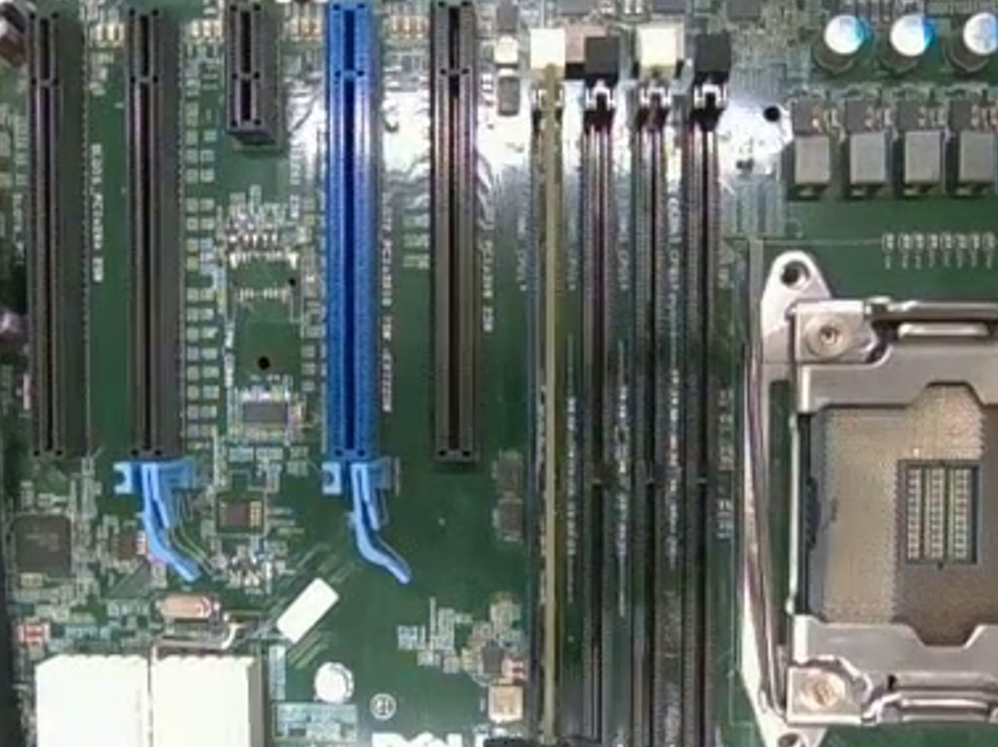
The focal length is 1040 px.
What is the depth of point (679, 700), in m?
0.208
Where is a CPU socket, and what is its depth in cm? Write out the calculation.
Pixel: (941, 447)
Opposite edges: (938, 302), (938, 721)
Size in pixels = 721 - 302 = 419 px
Actual size ≈ 8.2 cm
Depth = focal length · actual size / size in pixels = 1040 · 8.2 / 419 = 20.4 cm
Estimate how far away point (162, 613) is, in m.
0.215
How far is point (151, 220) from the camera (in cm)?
21.0
